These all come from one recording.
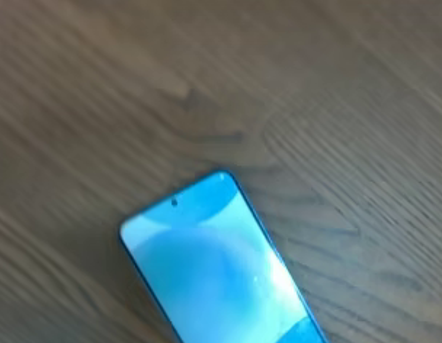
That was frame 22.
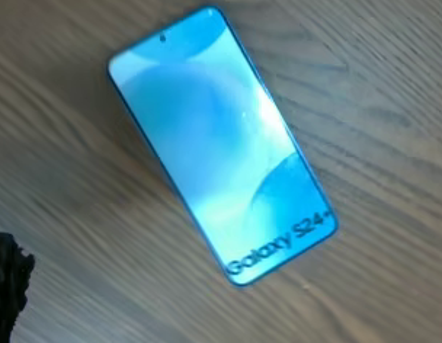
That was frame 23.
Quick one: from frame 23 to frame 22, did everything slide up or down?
down
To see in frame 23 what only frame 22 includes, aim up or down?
up
